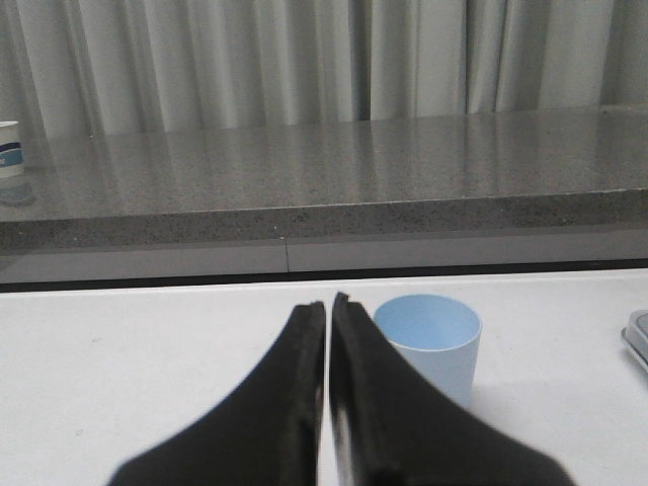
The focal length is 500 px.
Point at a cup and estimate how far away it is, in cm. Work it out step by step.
Location: (12, 166)
Opposite edges: (12, 122), (12, 175)
Span in pixels = 175 - 122 = 53 px
Physical span ≈ 8.8 cm
Distance from the camera = focal length · physical span / span in pixels = 500 · 8.8 / 53 = 83.0 cm
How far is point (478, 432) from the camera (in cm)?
6.5
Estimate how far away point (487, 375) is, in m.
0.418
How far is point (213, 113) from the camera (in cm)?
119.5
